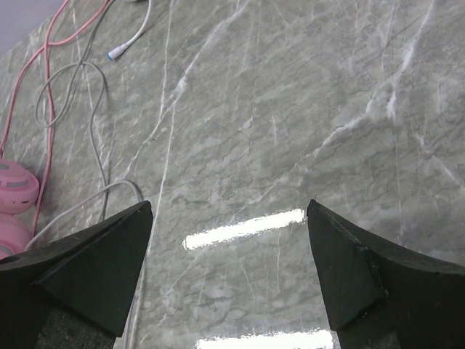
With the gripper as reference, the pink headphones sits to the left.
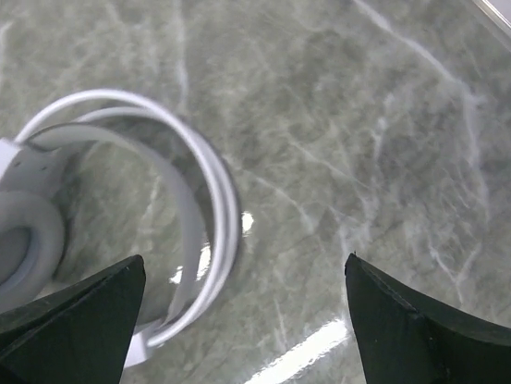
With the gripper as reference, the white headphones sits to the left.
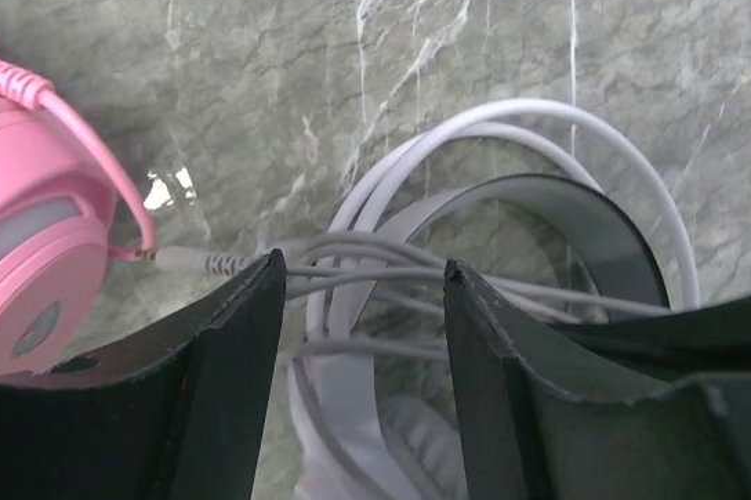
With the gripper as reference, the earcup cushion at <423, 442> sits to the right.
